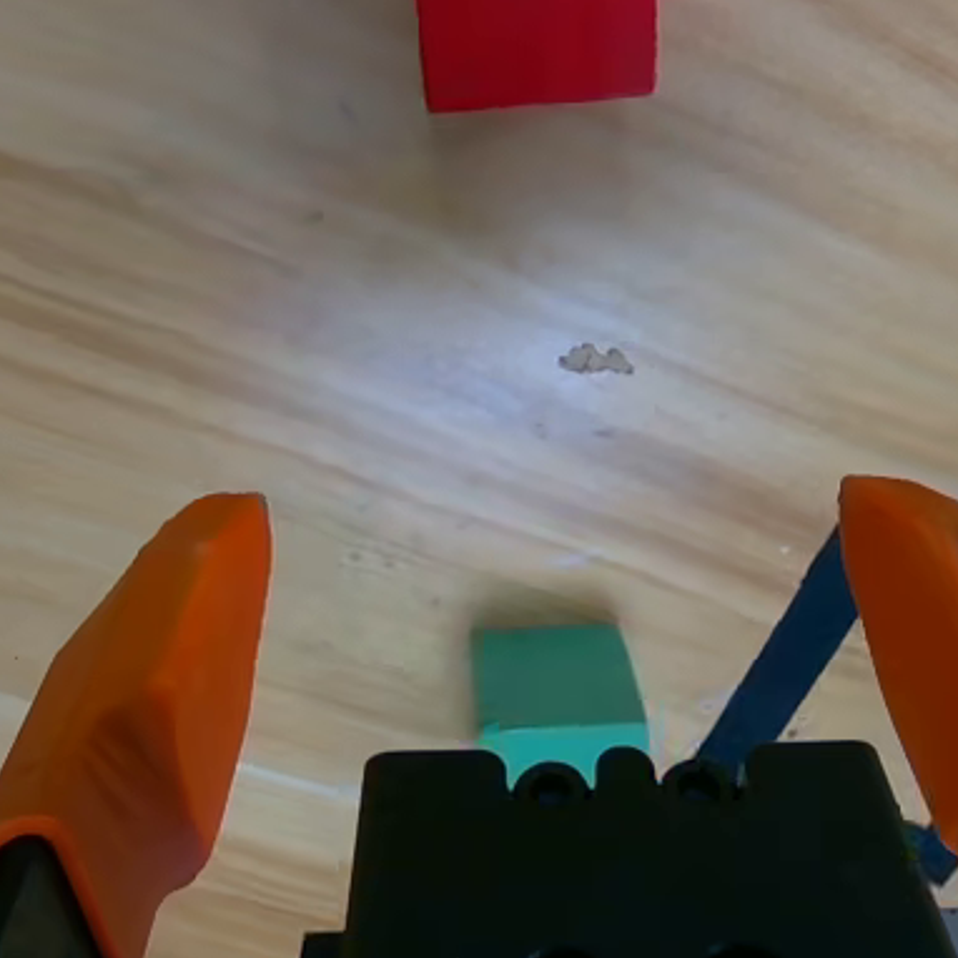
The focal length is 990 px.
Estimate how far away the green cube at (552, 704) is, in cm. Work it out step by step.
True size ≈ 3.9 cm
Edges: (478, 708), (641, 700)
Apparent size = √((641 - 478)² + (708 - 700)²) = 163 px
Distance from the camera = focal length × true size / apparent size = 990 × 3.9 / 163 = 23.7 cm
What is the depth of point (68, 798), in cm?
8.4
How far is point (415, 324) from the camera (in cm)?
22.5
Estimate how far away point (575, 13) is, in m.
0.162
